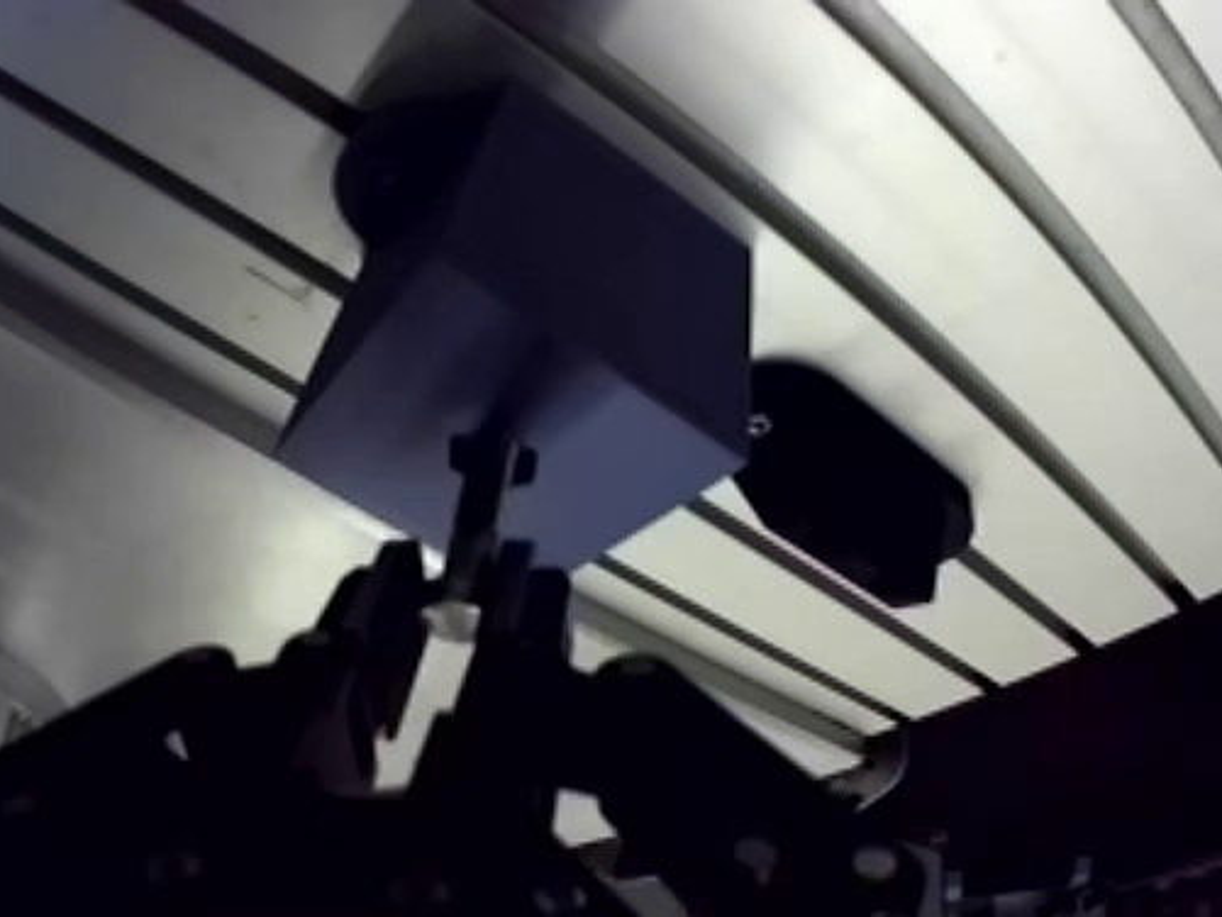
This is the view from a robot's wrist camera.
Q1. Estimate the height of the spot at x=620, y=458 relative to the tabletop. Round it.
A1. ~3 inches

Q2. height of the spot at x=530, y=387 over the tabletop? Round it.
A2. ~3 inches

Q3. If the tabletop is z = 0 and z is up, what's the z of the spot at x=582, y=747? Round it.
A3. ~6 inches

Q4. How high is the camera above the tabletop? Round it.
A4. ~8 inches

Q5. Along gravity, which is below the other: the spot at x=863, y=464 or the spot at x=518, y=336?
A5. the spot at x=863, y=464

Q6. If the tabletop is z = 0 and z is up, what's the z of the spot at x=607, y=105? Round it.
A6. ~0 inches

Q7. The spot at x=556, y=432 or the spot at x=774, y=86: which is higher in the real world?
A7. the spot at x=556, y=432

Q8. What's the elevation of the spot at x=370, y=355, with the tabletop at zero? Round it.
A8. ~3 inches

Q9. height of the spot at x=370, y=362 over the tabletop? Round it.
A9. ~3 inches

